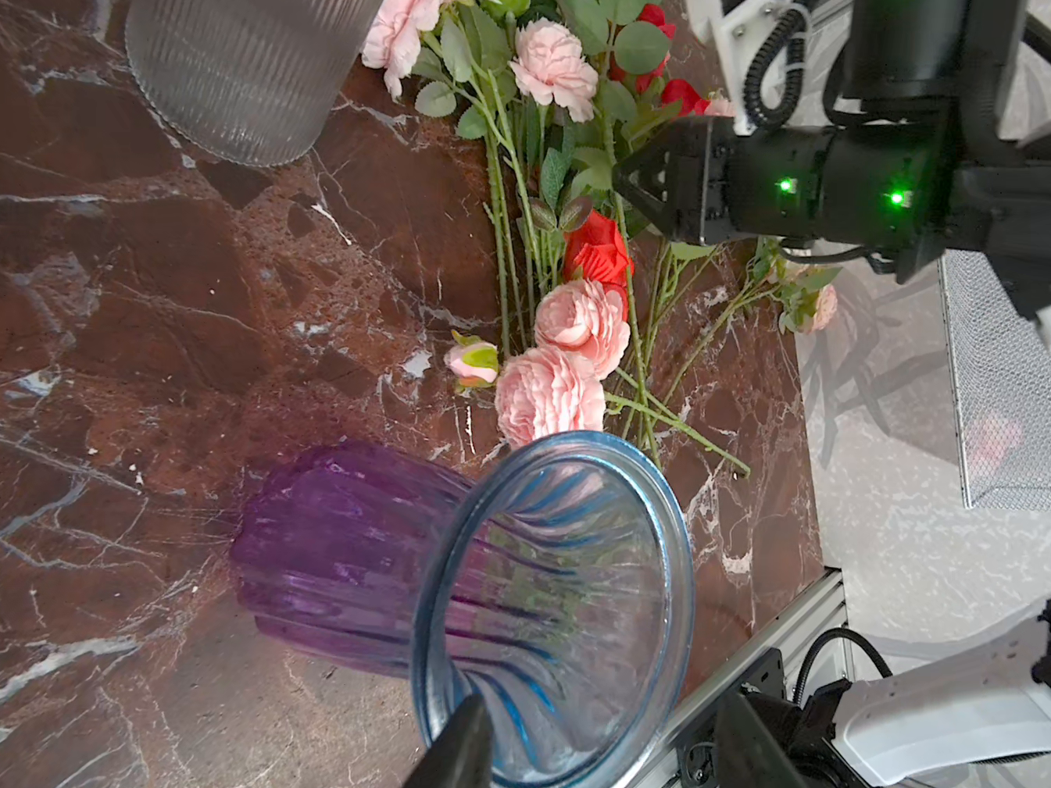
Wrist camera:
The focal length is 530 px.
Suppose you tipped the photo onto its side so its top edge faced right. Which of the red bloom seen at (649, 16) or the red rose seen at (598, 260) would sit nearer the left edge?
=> the red rose
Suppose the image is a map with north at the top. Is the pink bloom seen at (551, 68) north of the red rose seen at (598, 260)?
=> yes
